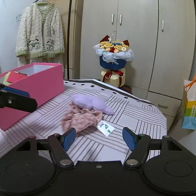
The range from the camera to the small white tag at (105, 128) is 27.4cm.
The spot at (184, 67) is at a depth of 70.8cm.
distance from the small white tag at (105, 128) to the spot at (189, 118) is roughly 50.9cm
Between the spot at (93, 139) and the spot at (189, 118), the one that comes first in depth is the spot at (93, 139).
